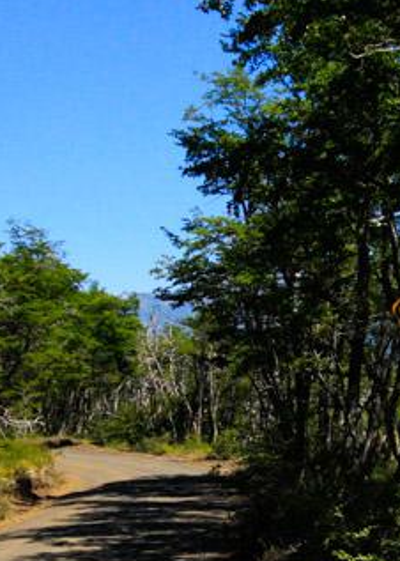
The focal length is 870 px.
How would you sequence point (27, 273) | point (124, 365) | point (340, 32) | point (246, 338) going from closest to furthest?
point (340, 32), point (246, 338), point (27, 273), point (124, 365)

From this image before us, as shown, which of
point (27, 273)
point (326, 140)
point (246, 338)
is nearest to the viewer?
point (326, 140)

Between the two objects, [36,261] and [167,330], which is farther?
[167,330]

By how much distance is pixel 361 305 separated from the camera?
1508cm

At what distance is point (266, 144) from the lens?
41.5 ft

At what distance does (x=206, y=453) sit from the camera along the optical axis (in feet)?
169

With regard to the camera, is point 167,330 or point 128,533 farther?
point 167,330

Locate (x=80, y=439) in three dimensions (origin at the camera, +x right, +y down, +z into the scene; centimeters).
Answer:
(-911, 1216, 6591)

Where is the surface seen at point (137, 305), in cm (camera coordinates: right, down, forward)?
(-485, 198, 6775)

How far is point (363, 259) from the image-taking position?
49.3 ft

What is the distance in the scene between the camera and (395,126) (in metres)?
8.89

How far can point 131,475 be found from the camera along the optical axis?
38.1m

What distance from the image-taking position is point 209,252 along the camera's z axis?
20771 mm

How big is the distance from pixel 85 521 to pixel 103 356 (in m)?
40.5

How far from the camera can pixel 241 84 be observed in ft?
63.5

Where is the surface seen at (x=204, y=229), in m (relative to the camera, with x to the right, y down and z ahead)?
(0.11, -1.17, 20.56)

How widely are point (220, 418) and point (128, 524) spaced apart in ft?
135

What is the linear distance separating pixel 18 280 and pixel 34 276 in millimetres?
1582

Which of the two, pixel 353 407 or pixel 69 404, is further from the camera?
pixel 69 404

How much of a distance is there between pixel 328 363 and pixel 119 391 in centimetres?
5711

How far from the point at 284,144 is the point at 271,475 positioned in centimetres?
686

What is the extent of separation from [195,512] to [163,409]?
139 ft

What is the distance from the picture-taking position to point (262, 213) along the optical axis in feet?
66.7
